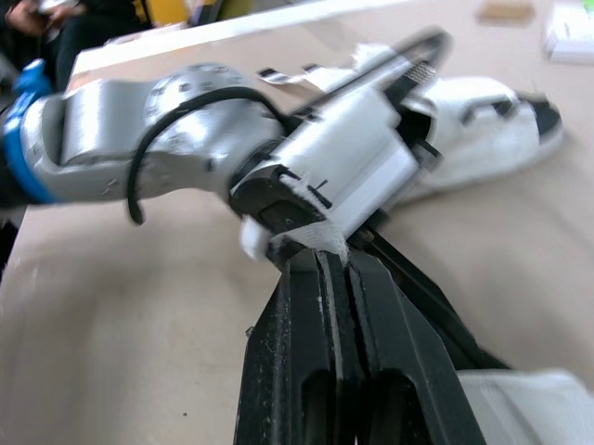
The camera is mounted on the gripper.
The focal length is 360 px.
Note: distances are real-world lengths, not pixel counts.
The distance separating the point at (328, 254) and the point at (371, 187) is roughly 5.0 centimeters.
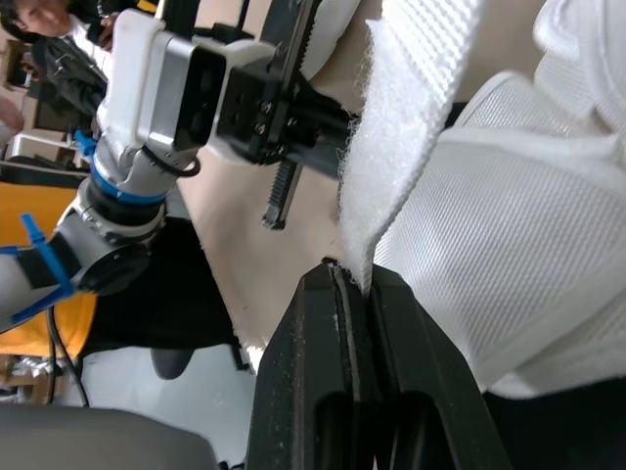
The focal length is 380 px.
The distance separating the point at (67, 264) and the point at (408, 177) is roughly 33.3 centimeters.
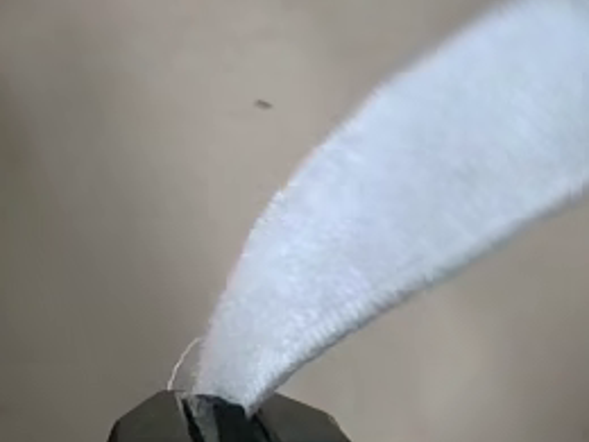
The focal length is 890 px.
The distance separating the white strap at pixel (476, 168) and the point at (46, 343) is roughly 10.3 centimeters.
